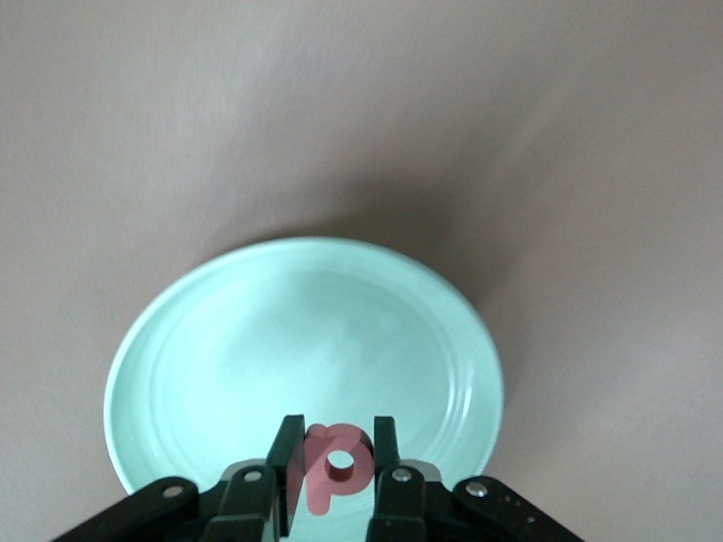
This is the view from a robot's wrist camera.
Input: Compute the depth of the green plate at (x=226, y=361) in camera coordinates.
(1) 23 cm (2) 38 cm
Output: 1
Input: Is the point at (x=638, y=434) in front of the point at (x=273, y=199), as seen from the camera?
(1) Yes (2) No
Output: 2
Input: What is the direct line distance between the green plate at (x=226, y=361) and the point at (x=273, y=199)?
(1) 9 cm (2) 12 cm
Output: 1
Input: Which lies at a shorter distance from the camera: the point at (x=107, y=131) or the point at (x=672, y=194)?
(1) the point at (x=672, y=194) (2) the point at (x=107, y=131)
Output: 2
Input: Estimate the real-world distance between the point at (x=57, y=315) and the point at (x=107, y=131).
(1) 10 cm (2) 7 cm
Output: 1
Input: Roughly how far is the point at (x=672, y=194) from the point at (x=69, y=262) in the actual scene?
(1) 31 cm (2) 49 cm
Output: 1
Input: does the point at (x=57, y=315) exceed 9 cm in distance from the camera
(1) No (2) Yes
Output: 2
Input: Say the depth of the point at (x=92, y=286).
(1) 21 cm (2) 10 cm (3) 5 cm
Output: 1
